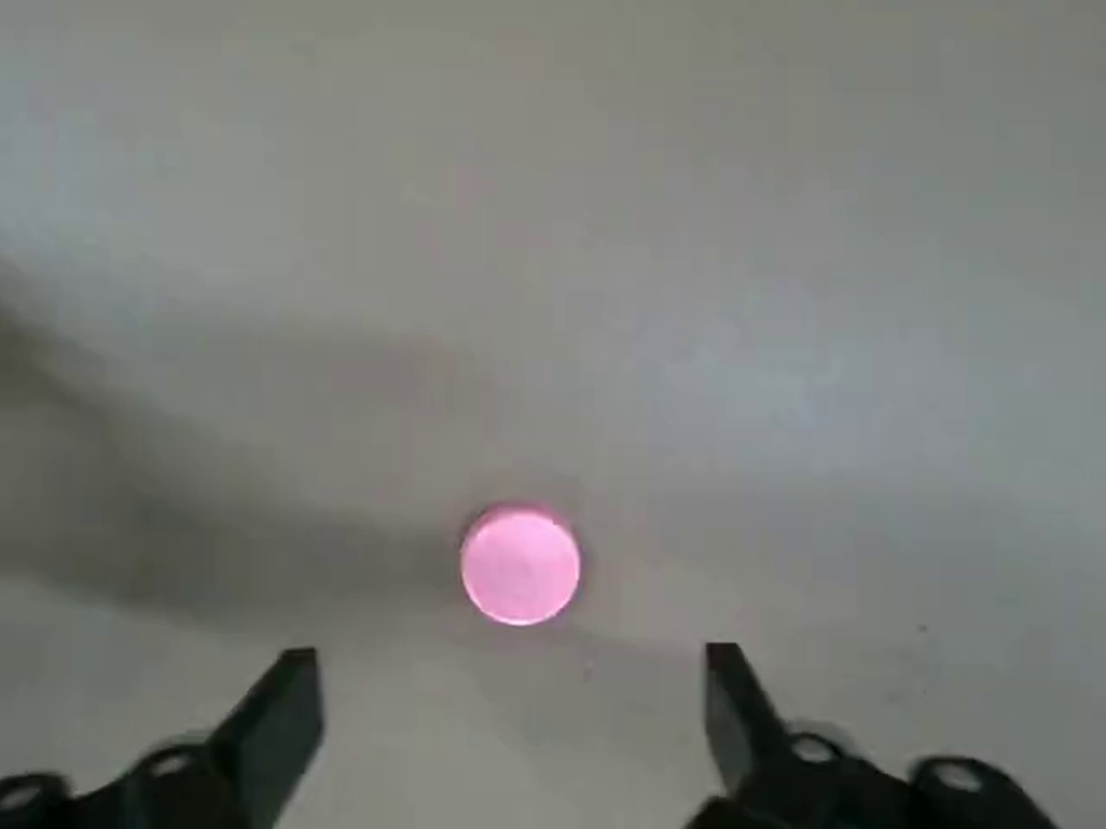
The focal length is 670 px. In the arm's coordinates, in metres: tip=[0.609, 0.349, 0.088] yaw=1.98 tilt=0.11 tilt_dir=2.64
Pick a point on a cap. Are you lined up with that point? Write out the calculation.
Cap: at (521, 560)
Spot straight below the gripper: (512, 566)
Gap right in the image ≈ 0.003 m
Gap up in the image ≈ 0.002 m
Image right, in the arm's axes = (cos(yaw), sin(yaw)) = (cos(1.98), sin(1.98)) = (-0.398, 0.917)
Image up, in the arm's axes = (-sin(yaw), cos(yaw)) = (-0.917, -0.398)
Move = gap right × image right + gap up × image up = 0.003 × (-0.398, 0.917) + 0.002 × (-0.917, -0.398) = (-0.003, 0.002) m
Goal = tip + move = (0.609, 0.349) + (-0.003, 0.002) = (0.606, 0.351) m
Length of the move = √((-0.003)² + 0.002²) = 0.004 m
Lined up (within 0.02 m)? 0.004 < 0.02, so yes
